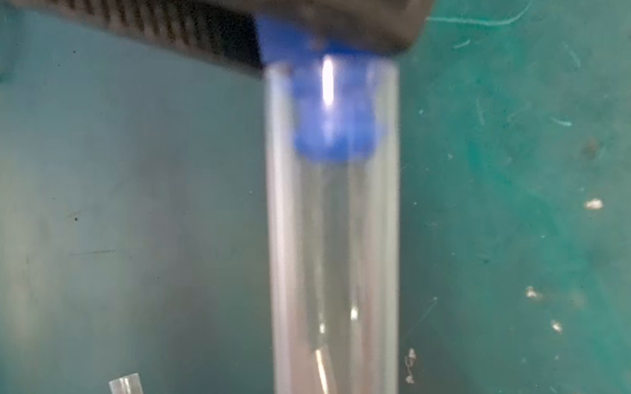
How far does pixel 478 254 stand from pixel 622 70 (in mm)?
65

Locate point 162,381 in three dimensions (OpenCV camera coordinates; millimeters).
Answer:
(-79, 90, 267)

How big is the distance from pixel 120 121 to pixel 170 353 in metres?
0.116

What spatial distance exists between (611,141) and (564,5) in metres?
0.040

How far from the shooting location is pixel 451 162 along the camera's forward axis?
0.177 metres

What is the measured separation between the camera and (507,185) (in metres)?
0.166

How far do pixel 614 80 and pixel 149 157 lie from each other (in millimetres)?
207

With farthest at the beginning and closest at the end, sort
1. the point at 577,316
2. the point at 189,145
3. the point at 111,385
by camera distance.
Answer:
the point at 111,385
the point at 189,145
the point at 577,316

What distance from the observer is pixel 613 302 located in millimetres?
148

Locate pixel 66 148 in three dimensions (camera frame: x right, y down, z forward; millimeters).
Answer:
(-144, -24, 314)

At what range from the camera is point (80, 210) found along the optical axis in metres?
0.306

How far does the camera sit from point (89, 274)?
302 millimetres

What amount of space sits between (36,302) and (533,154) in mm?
312

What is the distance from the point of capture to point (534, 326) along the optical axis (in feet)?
0.526

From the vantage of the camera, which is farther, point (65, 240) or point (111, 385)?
point (65, 240)

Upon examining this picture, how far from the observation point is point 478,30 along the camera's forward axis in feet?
0.563

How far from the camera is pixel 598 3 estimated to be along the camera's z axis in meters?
0.151

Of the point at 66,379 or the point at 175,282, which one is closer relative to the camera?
the point at 175,282

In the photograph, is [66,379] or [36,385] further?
[36,385]

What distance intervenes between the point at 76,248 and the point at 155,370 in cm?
8.8

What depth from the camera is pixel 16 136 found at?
347 mm

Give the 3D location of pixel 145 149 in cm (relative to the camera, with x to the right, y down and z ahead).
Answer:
(-8.5, -2.1, 27.1)

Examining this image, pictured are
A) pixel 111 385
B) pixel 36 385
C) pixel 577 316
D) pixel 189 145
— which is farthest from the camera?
pixel 36 385
